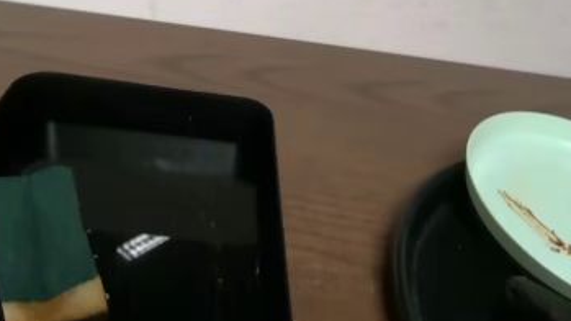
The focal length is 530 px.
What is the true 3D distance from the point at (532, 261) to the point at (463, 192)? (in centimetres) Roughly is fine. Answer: around 8 centimetres
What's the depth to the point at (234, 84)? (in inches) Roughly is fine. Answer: around 20 inches
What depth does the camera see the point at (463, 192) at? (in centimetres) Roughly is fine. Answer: around 42 centimetres
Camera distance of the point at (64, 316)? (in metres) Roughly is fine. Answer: around 0.26 metres
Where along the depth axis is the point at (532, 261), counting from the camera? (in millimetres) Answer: around 348 millimetres
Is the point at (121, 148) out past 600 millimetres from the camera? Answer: no
